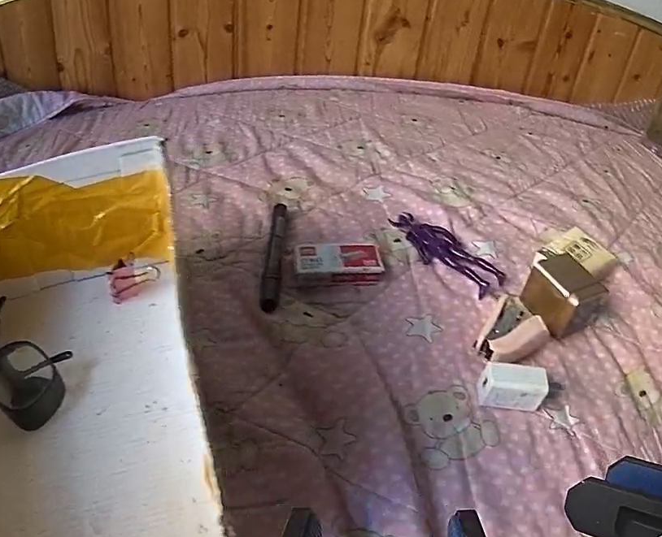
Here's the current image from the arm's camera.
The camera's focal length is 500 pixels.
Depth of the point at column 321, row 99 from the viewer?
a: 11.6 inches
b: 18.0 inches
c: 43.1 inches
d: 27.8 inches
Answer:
d
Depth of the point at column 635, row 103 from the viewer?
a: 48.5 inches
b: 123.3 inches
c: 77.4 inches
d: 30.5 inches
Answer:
d
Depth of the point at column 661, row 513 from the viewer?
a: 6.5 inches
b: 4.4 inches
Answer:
b
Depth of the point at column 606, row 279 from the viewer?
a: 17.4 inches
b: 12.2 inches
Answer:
a
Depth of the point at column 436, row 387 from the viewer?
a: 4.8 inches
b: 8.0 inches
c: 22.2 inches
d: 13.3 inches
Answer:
d
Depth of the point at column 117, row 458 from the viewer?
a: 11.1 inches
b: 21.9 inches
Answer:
a
